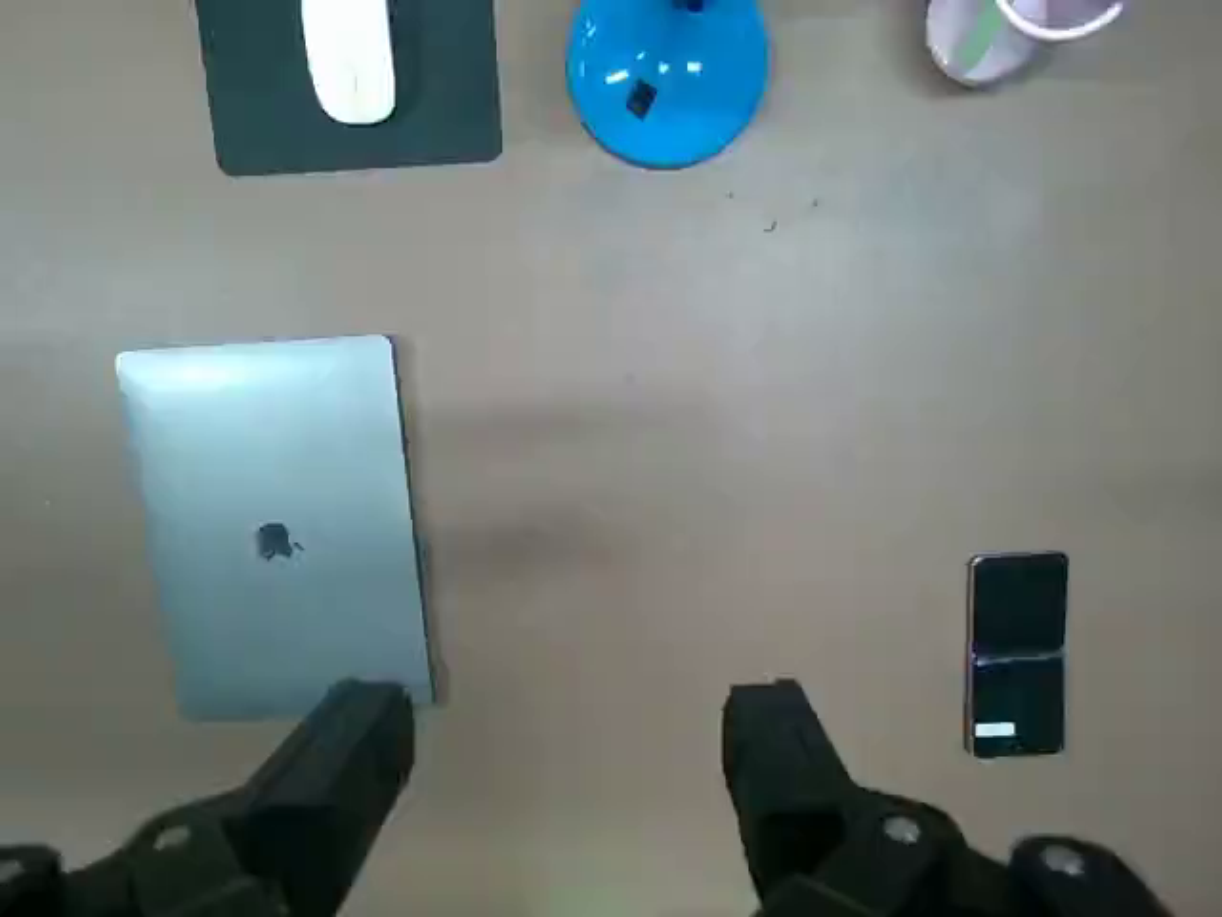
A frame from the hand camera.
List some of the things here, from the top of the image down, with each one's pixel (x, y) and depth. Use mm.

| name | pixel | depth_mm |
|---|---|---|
| white computer mouse | [346, 42] | 491 |
| blue lamp base | [653, 83] | 507 |
| dark gray mouse pad | [268, 117] | 522 |
| silver laptop | [273, 486] | 565 |
| black smartphone | [1014, 692] | 583 |

